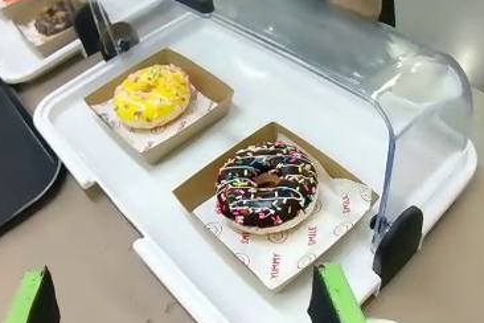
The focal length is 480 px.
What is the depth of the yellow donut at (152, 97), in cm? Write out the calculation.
True size ≈ 8.6 cm
Edge pixels: (115, 109), (189, 84)
Apparent size = √((189 − 115)² + (109 − 84)²) = 78 px
Distance = focal length × true size / apparent size = 480 × 8.6 / 78 = 52.9 cm
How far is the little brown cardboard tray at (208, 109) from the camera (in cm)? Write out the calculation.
True size ≈ 12.8 cm
Edge pixels: (114, 134), (207, 71)
Apparent size = √((207 − 114)² + (134 − 71)²) = 112 px
Distance = focal length × true size / apparent size = 480 × 12.8 / 112 = 54.9 cm
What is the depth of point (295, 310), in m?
0.364
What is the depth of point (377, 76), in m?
0.286
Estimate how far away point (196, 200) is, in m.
0.448
